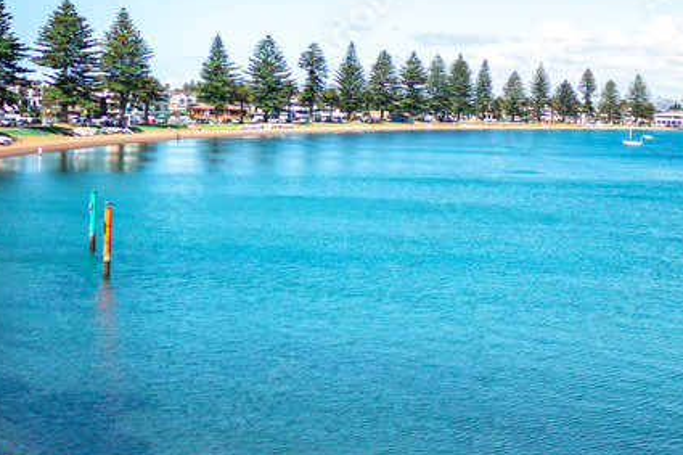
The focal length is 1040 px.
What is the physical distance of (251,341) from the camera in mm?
32135

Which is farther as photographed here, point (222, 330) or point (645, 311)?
point (645, 311)

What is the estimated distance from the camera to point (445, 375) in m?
29.2

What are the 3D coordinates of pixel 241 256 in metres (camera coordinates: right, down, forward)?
(-4.88, 1.43, 50.44)

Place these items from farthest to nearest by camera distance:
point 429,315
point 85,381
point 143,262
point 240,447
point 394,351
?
point 143,262, point 429,315, point 394,351, point 85,381, point 240,447

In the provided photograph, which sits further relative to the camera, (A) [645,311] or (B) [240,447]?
(A) [645,311]

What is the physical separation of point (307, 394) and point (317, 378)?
1.66 metres

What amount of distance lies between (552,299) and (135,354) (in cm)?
1886

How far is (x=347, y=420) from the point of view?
24590 mm

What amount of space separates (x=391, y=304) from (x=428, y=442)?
54.5 ft

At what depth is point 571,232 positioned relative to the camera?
6683 centimetres

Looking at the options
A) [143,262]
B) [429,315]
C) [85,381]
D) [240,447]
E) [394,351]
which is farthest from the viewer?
[143,262]

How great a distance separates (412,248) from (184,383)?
102ft

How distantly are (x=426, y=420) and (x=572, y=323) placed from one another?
45.0 ft

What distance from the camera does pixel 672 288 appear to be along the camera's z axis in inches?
1798

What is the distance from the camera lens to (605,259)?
54.5 metres

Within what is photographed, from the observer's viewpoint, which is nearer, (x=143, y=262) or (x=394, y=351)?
(x=394, y=351)

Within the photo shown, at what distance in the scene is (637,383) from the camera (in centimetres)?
2903

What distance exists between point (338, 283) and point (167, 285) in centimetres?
723

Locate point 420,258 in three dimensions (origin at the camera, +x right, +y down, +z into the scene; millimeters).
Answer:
(3985, 1574, 53118)

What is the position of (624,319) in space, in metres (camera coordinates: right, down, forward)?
(10.28, 3.35, 38.33)

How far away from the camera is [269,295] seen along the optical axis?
40491 millimetres

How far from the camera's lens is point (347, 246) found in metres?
56.2
